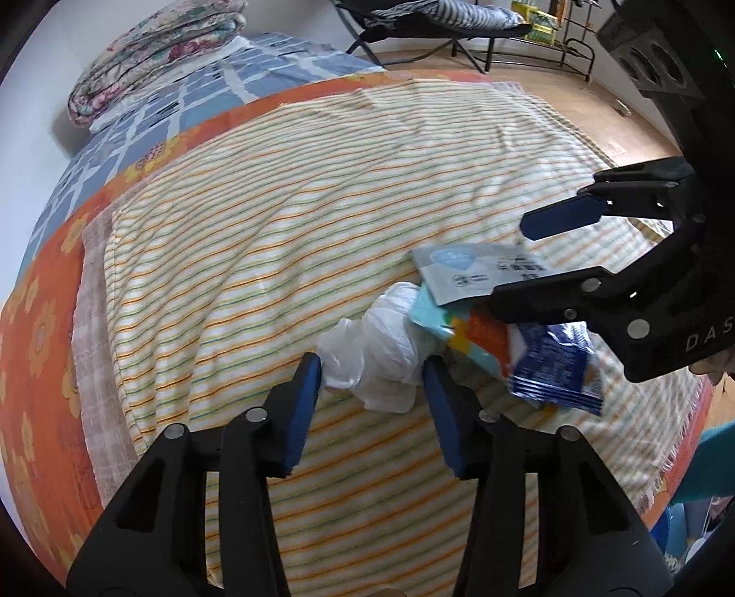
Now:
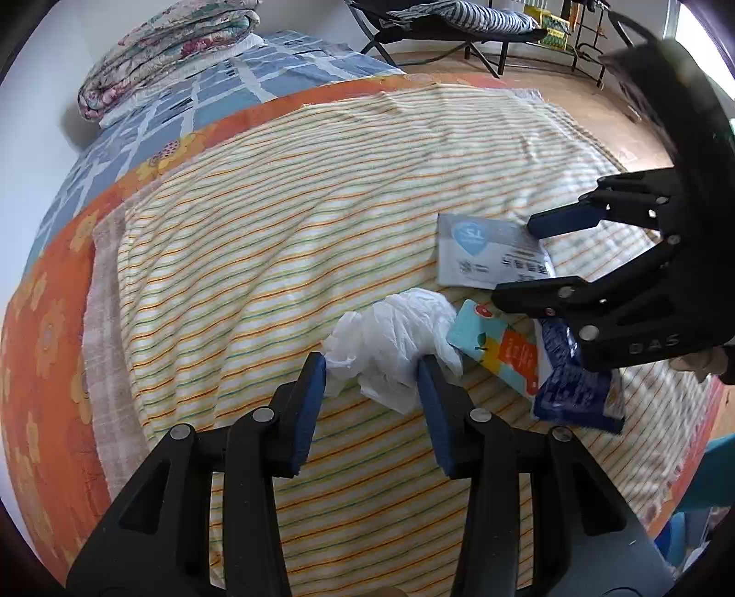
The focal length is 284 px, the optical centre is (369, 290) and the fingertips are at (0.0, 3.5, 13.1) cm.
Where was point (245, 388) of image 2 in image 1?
[217, 373]
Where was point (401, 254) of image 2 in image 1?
[365, 242]
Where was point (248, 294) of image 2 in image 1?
[221, 284]
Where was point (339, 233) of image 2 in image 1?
[308, 224]
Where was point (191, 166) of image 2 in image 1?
[173, 167]
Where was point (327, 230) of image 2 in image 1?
[297, 222]
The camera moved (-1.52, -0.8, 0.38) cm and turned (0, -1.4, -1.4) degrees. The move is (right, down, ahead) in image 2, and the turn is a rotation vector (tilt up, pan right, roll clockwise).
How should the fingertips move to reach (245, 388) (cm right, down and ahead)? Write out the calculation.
Match in image 1: (217, 373)
Lens distortion: too large to triangulate
Depth ≈ 13.0 cm
Right of the camera ≈ -6.4 cm
Down from the camera ≈ 5.0 cm
Offset = (right, down, depth) - fingertips = (-6.4, 5.0, 13.0) - (0.0, 3.5, 13.1) = (-6.4, 1.5, -0.1) cm
If I closed now, would that point be between the fingertips? no
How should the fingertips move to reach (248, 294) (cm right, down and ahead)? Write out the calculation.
Match in image 1: (221, 284)
Lens distortion: too large to triangulate
Depth ≈ 15.6 cm
Right of the camera ≈ -7.1 cm
Down from the camera ≈ 0.2 cm
Offset = (right, down, depth) - fingertips = (-7.1, 0.2, 15.6) - (0.0, 3.5, 13.1) = (-7.1, -3.3, 2.5) cm
If I closed now, would that point be between the fingertips? no
